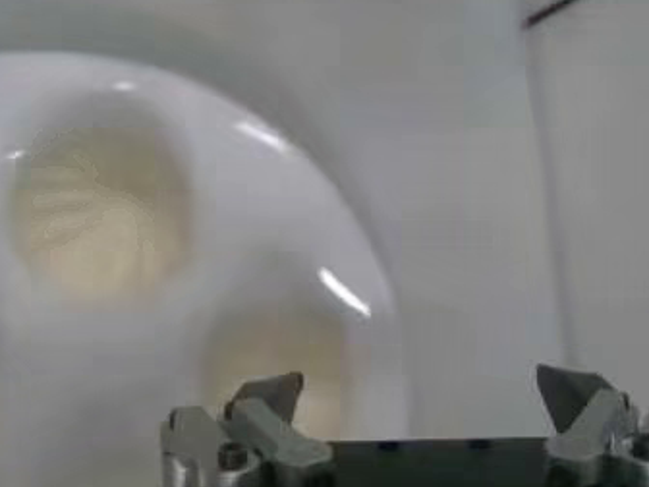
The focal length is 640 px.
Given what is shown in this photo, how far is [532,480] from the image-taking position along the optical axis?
150 millimetres

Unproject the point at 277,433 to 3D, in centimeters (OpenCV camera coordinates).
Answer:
(-1.1, 4.7, 16.0)

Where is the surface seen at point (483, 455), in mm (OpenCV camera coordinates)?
(42, 55, 162)

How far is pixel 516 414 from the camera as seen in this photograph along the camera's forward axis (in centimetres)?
30.8

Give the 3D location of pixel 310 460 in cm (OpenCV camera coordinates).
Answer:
(-0.3, 5.0, 14.7)

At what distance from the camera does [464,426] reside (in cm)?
30.0

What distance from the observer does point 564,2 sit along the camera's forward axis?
322mm

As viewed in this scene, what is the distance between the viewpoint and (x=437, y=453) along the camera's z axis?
163 millimetres

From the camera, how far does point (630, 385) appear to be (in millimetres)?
321

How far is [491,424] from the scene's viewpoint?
0.304 meters

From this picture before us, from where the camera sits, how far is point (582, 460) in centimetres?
14.0

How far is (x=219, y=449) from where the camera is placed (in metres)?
0.152
